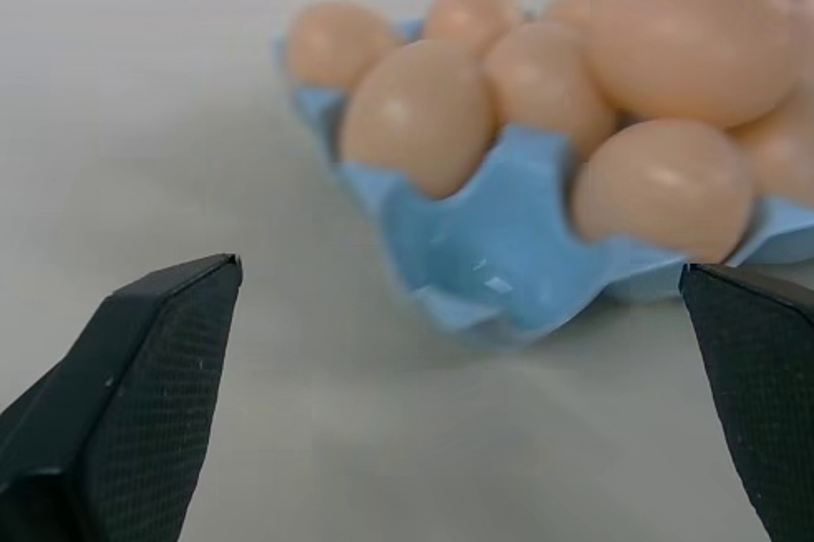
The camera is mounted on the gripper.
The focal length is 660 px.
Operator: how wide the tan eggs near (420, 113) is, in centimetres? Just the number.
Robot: 4.1
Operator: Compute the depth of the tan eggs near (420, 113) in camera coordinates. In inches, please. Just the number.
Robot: 6.7
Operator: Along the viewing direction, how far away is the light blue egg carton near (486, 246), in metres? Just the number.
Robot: 0.163
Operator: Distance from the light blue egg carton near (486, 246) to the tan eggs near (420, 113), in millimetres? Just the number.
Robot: 39
